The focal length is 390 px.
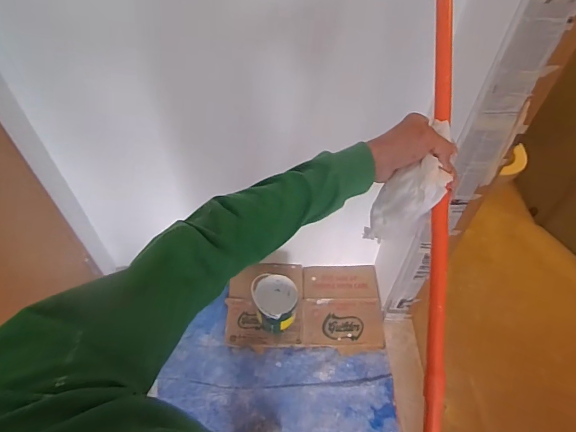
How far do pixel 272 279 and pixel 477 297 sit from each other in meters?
0.994

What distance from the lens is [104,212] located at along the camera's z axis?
4.767 ft

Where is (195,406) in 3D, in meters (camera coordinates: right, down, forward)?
(-0.337, 0.699, 1.442)

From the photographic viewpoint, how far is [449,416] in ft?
5.178

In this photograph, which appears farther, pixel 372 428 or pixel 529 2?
pixel 372 428

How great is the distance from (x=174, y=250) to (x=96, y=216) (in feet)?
4.201

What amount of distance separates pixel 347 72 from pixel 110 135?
0.792 metres

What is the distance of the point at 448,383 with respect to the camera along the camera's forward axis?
5.369 ft

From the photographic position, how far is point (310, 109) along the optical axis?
118.2cm

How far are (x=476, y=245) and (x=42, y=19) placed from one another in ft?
6.528

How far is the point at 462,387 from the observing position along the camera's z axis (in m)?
1.615

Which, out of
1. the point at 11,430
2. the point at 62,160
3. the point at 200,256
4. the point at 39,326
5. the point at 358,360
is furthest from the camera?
the point at 358,360

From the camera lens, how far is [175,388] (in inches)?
58.68

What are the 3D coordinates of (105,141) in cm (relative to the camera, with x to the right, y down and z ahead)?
(-61.3, -25.1, 132.3)

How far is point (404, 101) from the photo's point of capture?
111.6 centimetres

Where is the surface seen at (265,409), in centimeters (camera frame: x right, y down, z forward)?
(-8.0, 70.2, 142.9)

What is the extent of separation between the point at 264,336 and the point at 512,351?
3.425 ft

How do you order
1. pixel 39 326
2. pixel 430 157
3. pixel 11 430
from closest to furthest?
pixel 11 430, pixel 39 326, pixel 430 157

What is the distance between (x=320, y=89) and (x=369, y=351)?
3.389 ft

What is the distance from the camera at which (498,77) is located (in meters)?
0.802

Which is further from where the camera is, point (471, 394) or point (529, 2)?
point (471, 394)

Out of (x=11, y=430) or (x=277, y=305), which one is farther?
(x=277, y=305)

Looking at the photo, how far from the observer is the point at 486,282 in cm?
188.2
